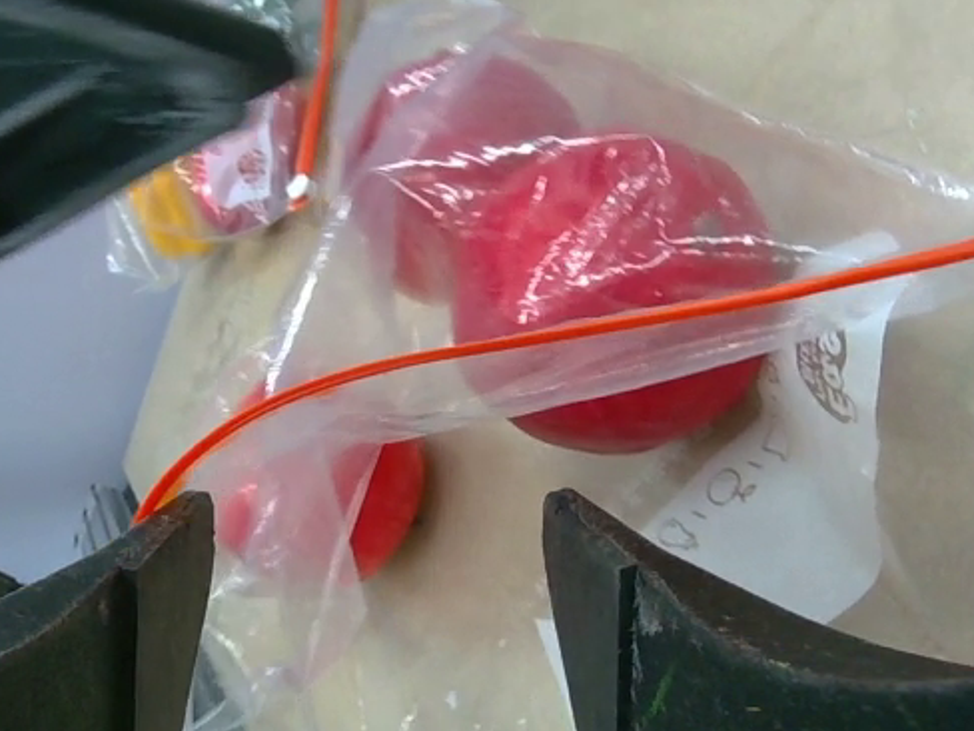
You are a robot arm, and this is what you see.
Laterally, the red fruit at (456,142) lies away from the gripper tips by 0.019m right.
Lining my fingers up with the apple at (394,492) takes a sideways move of 0.005m right.
From the lens, the red fruit at (456,142) is about 0.189m away.
